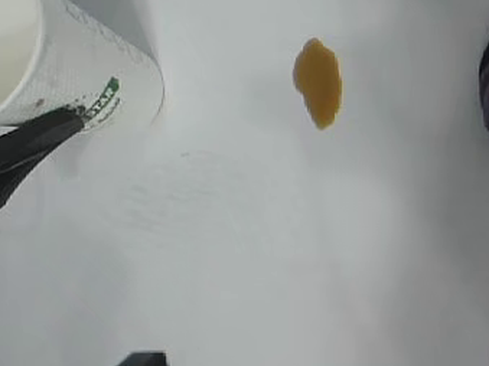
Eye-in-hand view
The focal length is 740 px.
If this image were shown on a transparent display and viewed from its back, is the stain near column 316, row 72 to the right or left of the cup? Left
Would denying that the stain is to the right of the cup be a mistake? Yes
